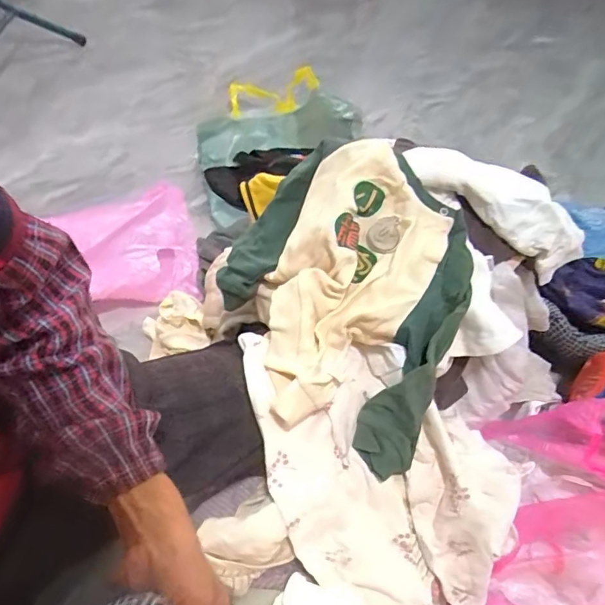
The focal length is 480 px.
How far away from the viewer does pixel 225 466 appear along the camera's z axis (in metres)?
0.46

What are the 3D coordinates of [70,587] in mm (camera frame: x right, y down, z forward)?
(-196, 242, 392)

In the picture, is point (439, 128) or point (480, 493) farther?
point (439, 128)

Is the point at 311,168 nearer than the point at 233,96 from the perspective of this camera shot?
Yes

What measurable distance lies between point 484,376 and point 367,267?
20.6 centimetres

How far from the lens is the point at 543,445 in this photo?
1.921 ft

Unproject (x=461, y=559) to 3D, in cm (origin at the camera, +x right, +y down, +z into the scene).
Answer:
(16.5, 26.7, 47.1)

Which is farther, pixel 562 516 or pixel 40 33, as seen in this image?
pixel 40 33

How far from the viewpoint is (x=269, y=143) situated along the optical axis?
100.7 cm

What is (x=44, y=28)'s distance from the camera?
3.960 ft

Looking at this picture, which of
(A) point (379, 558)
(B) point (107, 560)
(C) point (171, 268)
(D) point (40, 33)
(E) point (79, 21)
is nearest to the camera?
(B) point (107, 560)

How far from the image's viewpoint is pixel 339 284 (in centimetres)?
48.4

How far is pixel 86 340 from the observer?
36.0cm

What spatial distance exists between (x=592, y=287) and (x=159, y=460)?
697 millimetres

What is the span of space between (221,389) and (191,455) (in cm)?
6.7

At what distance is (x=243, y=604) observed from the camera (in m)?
0.41

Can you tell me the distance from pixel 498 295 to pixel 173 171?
69.0cm

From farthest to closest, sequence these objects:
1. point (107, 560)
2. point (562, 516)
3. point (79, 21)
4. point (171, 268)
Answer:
point (79, 21) > point (171, 268) > point (562, 516) > point (107, 560)

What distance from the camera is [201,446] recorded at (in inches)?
17.52

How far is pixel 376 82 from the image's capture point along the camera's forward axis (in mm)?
1267

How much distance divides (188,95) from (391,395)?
957mm

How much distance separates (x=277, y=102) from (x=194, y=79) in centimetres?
26.0

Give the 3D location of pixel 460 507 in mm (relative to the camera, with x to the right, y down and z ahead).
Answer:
(159, 207, 462)
